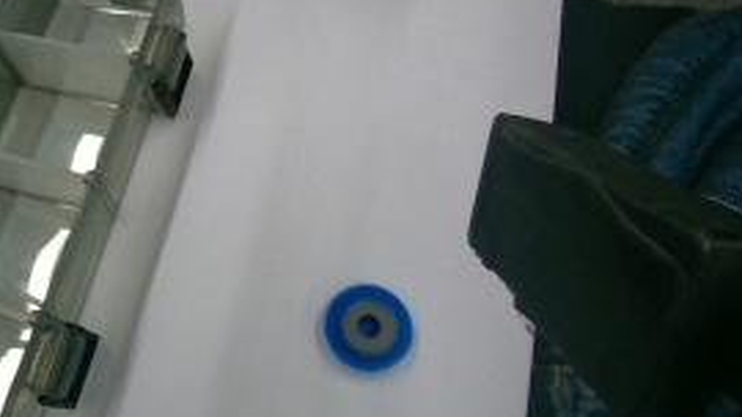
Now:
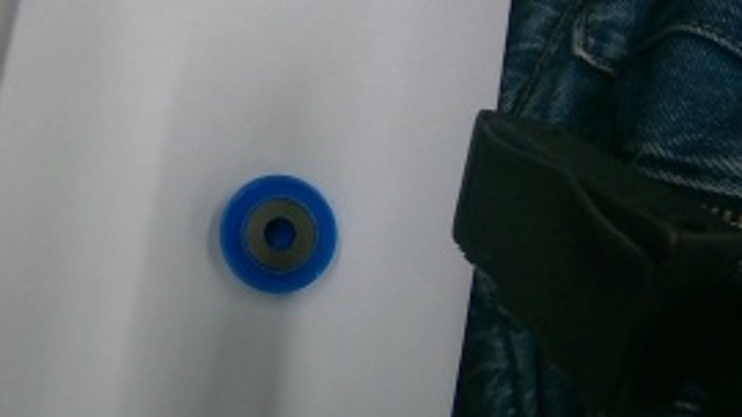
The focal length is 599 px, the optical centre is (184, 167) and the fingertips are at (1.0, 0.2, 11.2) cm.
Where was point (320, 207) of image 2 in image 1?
[400, 308]
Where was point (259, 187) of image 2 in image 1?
[353, 292]
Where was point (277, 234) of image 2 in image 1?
[367, 327]
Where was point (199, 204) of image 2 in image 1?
[308, 303]
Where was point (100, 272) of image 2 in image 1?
[232, 349]
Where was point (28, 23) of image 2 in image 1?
[195, 174]
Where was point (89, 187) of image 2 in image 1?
[227, 289]
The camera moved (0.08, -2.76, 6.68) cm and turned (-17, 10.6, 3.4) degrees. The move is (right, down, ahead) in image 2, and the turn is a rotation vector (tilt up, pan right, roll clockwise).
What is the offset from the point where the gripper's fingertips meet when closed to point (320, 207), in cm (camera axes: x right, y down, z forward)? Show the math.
Same point in image 1: (400, 308)
Lens distortion: small
With the camera's turn undone = (400, 308) rotated by (17, -10.6, -3.4) degrees = (280, 116)
Parallax in y = 116 - 207 = -91 px
Pixels from centre = 116 - 167 = -51 px
Depth = (focal length * move down - pixels from centre * move ahead) / parallax = (599 * (-2.76) - (-51) * 6.68) / (-91) = (-1653.24 - (-340.68)) / (-91) = -1312.56 / (-91) = 14.4 cm
Right of the camera = (x - centre x) * depth / focal length = (320 - 184) * 14.4 / 599 = 3.3 cm
Down from the camera = (y - centre y) * depth / focal length = (207 - 167) * 14.4 / 599 = 1.0 cm
From the fingertips = (right, down, depth) - fingertips = (3.3, 1.0, 14.4) - (1.0, 0.2, 11.2) = (2.3, 0.8, 3.2) cm
Between the fingers? no
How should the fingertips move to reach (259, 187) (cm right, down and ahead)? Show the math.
Same point in image 1: (353, 292)
Lens distortion: small
With the camera's turn undone = (353, 292) rotated by (17, -10.6, -3.4) degrees = (237, 104)
Parallax in y = 104 - 187 = -83 px
Pixels from centre = 104 - 167 = -63 px
Depth = (focal length * move down - pixels from centre * move ahead) / parallax = (599 * (-2.76) - (-63) * 6.68) / (-83) = (-1653.24 - (-420.84)) / (-83) = -1232.4 / (-83) = 14.8 cm
Right of the camera = (x - centre x) * depth / focal length = (259 - 184) * 14.8 / 599 = 1.9 cm
Down from the camera = (y - centre y) * depth / focal length = (187 - 167) * 14.8 / 599 = 0.5 cm
From the fingertips = (right, down, depth) - fingertips = (1.9, 0.5, 14.8) - (1.0, 0.2, 11.2) = (0.9, 0.3, 3.6) cm
Between the fingers? no
